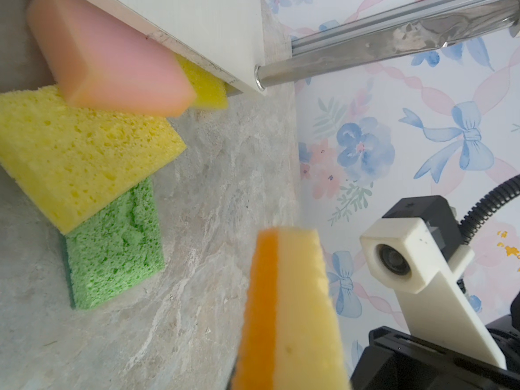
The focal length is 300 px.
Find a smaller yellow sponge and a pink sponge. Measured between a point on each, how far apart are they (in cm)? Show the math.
Smaller yellow sponge: at (210, 89), depth ≈ 35.4 cm
Pink sponge: at (116, 71), depth ≈ 19.7 cm
Gap in the image plane ≈ 4.0 cm
Depth gap = 35.4 − 19.7 = 15.7 cm
Total distance = √(gap in the image plane² + depth gap²) = √(4.0² + 15.7²) = 16.2 cm
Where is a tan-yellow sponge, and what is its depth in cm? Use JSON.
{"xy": [74, 156], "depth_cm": 17.8}
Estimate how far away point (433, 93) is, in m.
0.675
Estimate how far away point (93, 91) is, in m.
0.191
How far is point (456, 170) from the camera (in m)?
0.640
